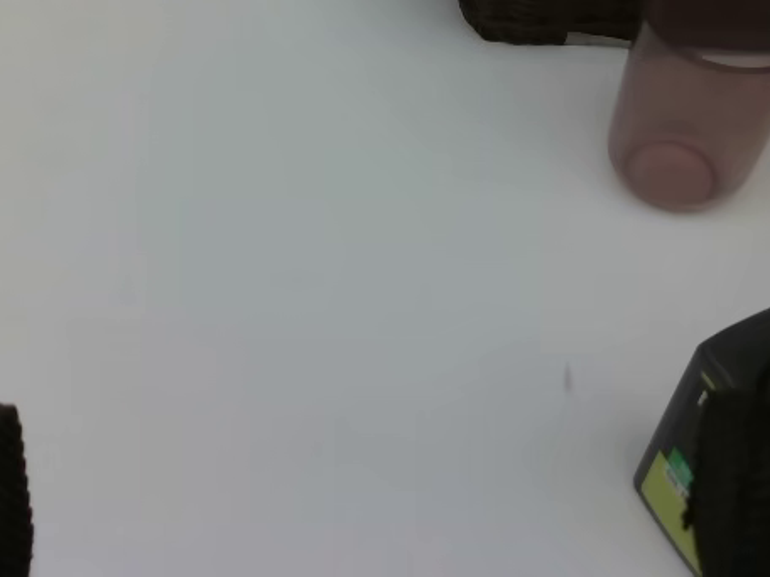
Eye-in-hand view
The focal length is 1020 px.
Input: So is the black pump bottle at (743, 353) left of the fingers, or right of them?
Output: right
Input: How far away along the pointing direction is the black pump bottle at (743, 353) from the gripper fingertips?
Output: around 0.153 m
